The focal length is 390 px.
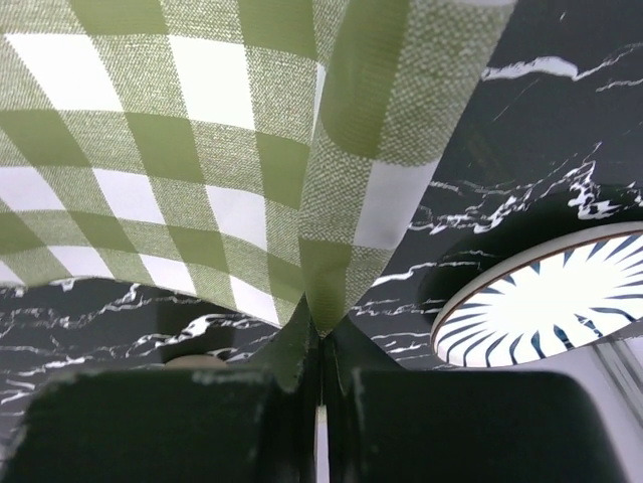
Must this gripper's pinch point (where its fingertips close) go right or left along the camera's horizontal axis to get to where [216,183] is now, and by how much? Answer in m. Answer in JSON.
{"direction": "left", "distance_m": 0.042}

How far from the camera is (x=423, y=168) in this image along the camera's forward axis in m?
0.083

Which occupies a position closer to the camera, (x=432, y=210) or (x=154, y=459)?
(x=154, y=459)

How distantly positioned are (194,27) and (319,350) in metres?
0.100

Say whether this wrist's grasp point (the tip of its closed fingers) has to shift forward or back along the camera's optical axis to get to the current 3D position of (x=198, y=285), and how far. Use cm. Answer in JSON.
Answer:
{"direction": "forward", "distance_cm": 5.3}

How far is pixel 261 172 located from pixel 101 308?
16.1 cm

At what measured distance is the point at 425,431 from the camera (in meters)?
0.031

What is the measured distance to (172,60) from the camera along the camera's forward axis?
0.405 feet

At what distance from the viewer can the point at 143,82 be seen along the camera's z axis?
0.421ft

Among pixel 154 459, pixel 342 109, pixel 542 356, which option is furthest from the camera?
pixel 542 356

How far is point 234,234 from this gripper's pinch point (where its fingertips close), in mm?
54

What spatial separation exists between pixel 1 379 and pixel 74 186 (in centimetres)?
23.5

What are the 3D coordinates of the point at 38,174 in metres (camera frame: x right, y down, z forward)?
(-0.115, -0.029, 0.156)

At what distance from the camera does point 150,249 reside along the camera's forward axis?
0.187 m

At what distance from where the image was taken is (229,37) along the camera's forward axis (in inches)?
4.66

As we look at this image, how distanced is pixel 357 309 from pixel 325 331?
0.194 metres

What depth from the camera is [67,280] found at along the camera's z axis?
218 mm

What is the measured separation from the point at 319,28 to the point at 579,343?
15.46 inches

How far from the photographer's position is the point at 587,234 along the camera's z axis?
9.24 inches

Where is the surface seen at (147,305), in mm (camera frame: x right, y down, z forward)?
(-113, 38, 248)

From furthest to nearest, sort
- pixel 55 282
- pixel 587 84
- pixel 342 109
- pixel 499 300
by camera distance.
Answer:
1. pixel 499 300
2. pixel 55 282
3. pixel 587 84
4. pixel 342 109

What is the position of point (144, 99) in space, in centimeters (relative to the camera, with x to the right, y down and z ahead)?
(-6.2, -5.0, 13.3)

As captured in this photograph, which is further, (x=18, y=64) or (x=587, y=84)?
(x=587, y=84)

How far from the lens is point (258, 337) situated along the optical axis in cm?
30.6

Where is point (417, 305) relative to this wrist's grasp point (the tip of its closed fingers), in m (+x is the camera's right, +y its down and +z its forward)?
(0.073, 0.027, 0.155)

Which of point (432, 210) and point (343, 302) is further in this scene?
point (432, 210)

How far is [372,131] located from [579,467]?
0.064 metres
